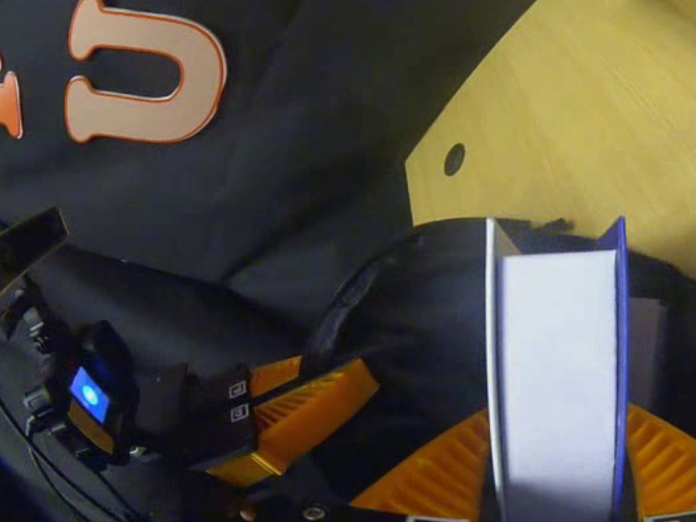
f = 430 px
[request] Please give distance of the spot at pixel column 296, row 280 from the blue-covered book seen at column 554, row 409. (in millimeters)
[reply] 924 millimetres
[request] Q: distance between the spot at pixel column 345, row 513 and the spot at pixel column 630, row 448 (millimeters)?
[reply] 81 millimetres
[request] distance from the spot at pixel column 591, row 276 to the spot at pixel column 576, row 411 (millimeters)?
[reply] 41 millimetres
